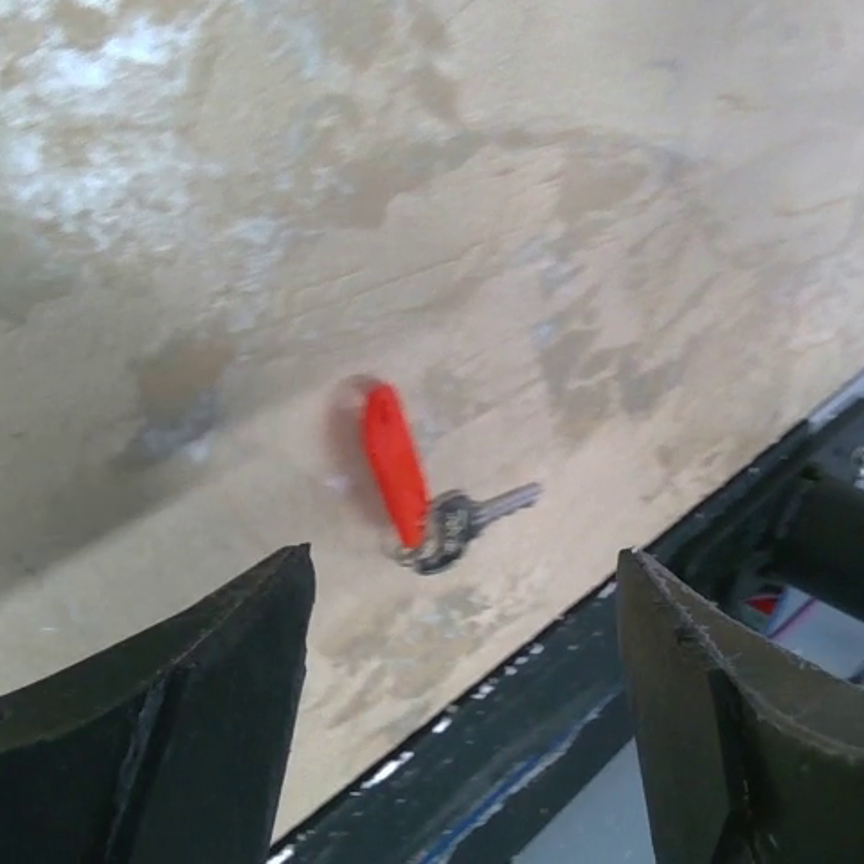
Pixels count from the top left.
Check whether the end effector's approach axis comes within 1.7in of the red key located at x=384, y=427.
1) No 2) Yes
2
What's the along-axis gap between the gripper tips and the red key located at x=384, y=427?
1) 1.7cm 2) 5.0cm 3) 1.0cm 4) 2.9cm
2
